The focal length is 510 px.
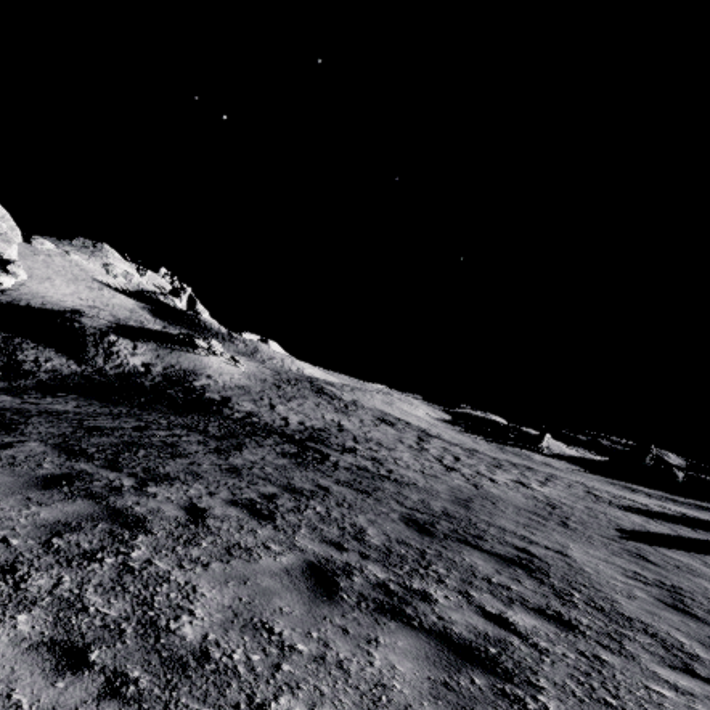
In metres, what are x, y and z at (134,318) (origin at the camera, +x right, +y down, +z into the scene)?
(-27.73, -4.10, 64.48)

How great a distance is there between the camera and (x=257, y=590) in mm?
4617

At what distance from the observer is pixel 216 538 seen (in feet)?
19.2

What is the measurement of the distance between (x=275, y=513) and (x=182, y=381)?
27.3 meters

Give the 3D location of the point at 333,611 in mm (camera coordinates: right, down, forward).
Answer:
(-201, 2390, 4534)

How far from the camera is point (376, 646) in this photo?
400 centimetres

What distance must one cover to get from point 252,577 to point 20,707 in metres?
2.66

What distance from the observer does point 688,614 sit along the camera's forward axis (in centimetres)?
732

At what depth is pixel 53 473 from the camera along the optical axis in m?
7.30

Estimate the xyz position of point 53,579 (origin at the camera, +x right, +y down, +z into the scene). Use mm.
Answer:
(-2442, 1833, 3943)

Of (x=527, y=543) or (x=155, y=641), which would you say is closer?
(x=155, y=641)

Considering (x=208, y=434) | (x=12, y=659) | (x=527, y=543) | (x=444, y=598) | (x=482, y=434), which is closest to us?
(x=12, y=659)

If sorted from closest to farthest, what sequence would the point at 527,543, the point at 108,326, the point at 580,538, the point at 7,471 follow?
the point at 7,471, the point at 527,543, the point at 580,538, the point at 108,326

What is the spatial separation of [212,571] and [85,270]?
3376 inches

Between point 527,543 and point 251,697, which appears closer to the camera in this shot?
point 251,697

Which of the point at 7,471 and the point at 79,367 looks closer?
the point at 7,471

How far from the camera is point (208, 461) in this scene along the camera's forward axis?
35.6 feet

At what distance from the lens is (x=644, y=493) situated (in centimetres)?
4039

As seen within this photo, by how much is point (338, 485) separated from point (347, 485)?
36 cm

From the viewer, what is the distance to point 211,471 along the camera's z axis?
983cm

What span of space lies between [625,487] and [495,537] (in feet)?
130

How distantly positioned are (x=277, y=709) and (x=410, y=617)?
2.18 metres

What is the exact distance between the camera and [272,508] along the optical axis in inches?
313
